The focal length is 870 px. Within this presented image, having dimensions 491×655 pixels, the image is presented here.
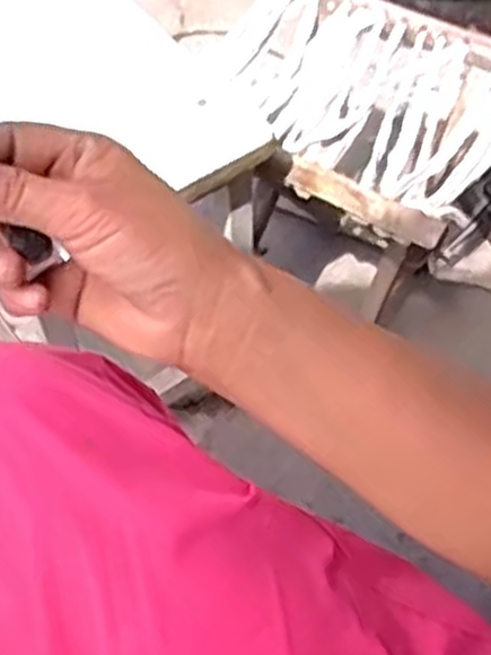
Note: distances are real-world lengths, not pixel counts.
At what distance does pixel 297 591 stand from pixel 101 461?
0.115 m

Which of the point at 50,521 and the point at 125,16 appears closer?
the point at 50,521

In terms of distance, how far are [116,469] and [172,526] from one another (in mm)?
37

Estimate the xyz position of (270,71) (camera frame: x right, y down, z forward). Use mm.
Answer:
(22, -235, 847)

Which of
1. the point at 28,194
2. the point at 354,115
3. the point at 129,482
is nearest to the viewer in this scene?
the point at 28,194

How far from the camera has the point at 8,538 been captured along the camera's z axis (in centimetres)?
36.7

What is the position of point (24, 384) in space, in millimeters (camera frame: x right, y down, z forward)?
(-98, 25, 379)

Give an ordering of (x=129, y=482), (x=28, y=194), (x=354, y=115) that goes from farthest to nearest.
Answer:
(x=354, y=115), (x=129, y=482), (x=28, y=194)

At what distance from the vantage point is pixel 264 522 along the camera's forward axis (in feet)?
1.330

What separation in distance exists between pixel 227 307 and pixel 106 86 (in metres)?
0.554

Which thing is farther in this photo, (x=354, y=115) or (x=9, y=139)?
(x=354, y=115)

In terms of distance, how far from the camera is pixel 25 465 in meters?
0.369

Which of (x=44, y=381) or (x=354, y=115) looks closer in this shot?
(x=44, y=381)

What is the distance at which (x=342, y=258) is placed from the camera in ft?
3.449

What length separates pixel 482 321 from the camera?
1002 mm

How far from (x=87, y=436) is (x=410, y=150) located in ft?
1.600

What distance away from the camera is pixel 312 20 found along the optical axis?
34.40 inches

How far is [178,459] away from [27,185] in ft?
0.458

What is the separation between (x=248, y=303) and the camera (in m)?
0.349

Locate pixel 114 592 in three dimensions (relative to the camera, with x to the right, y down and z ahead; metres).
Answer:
(-0.059, 0.119, 0.377)

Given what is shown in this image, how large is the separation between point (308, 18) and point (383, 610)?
0.612 metres

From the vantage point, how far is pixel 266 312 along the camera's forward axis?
0.352 meters

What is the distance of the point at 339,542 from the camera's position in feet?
1.464
